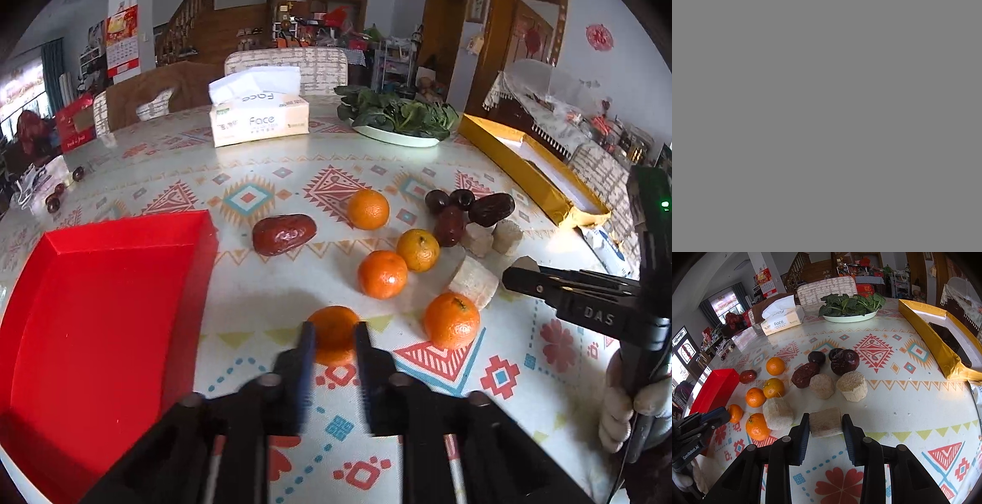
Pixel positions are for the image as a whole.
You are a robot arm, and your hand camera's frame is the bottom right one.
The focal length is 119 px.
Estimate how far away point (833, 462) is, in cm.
10.5
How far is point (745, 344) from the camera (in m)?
0.42
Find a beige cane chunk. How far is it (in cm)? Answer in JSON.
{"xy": [825, 424], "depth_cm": 10.3}
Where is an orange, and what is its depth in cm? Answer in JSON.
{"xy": [735, 413], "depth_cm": 15.3}
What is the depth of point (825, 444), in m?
0.12
